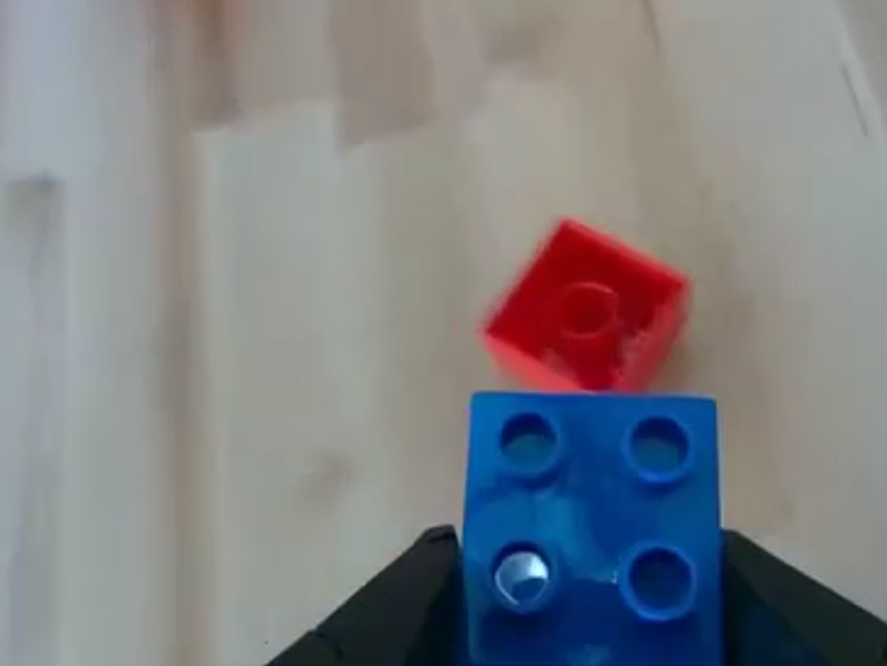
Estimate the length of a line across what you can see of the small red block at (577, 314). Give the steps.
Real size ≈ 3.4 cm
Opposite edges: (517, 280), (662, 362)
Apparent size = sqrt((662 - 517)^2 + (362 - 280)^2) = 167 px
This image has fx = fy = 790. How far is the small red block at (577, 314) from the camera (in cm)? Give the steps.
Distance from the camera = focal length * real size / apparent size = 790 * 3.4 / 167 = 16.1 cm
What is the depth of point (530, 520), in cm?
9.3
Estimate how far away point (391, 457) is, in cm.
18.3
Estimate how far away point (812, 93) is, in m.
0.191
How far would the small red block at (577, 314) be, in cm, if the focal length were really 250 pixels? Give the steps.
Distance from the camera = focal length * real size / apparent size = 250 * 3.4 / 167 = 5.1 cm
